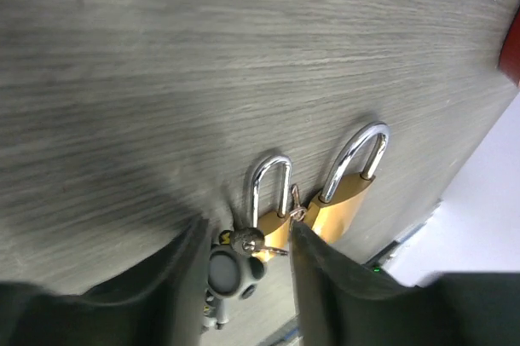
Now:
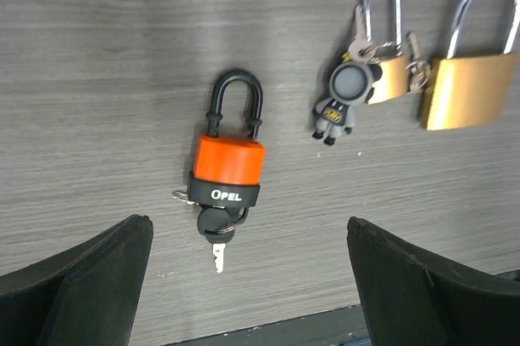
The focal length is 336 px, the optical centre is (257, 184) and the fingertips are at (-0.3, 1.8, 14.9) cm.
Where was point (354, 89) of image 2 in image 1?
[228, 281]
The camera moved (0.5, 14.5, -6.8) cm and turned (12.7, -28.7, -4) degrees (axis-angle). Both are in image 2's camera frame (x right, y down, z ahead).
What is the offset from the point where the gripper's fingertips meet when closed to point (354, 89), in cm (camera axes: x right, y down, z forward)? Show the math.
Match in image 1: (228, 281)
Lens distortion: small
With the camera's turn undone = (228, 281) rotated by (-12.7, 28.7, 4) degrees = (400, 387)
Disparity in y = 387 − 89 = 298 px
Pixels from centre = 387 − 184 = 203 px
Depth = (focal length × move down − pixels from centre × move ahead) / disparity = (336 × 14.5 − 203 × (-6.8)) / 298 = (4872 − (-1380.4)) / 298 = 6252.4 / 298 = 21.0 cm
Right of the camera = (x − centre x) × depth / focal length = (354 − 257) × 21.0 / 336 = 6.1 cm
Down from the camera = (y − centre y) × depth / focal length = (89 − 184) × 21.0 / 336 = -5.9 cm
From the fingertips = (right, down, depth) − fingertips = (6.1, -5.9, 21.0) − (-0.3, 1.8, 14.9) = (6.4, -7.7, 6.1) cm
Would the fingertips close on that exact spot? no
